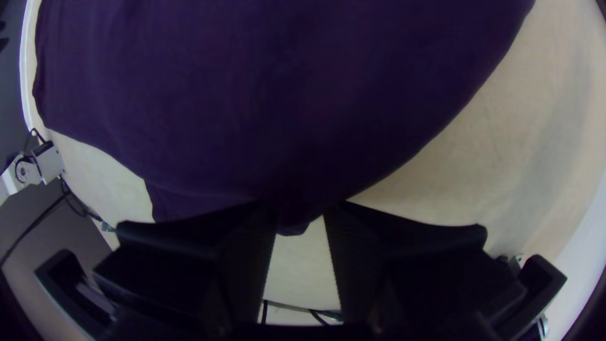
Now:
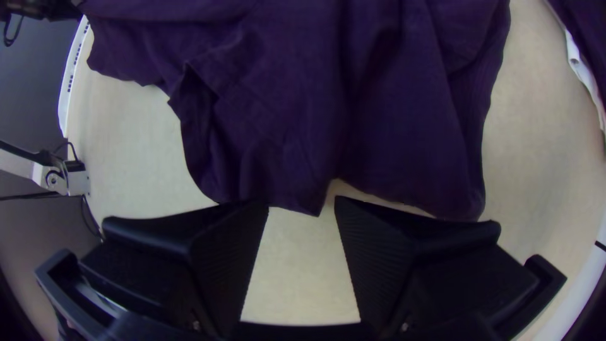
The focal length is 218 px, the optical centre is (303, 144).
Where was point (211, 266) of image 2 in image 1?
on the gripper
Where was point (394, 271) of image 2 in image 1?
on the gripper
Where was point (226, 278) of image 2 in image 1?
on the gripper
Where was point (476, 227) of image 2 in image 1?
on the gripper
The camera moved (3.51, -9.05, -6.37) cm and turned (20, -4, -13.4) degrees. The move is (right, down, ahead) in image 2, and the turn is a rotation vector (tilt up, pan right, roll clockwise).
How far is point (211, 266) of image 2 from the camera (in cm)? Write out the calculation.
Same point in image 1: it moves with the camera, so can't triangulate
Depth by eye ≈ 4.9 cm
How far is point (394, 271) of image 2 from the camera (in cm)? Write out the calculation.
Same point in image 1: it moves with the camera, so can't triangulate
Depth by eye ≈ 4.8 cm
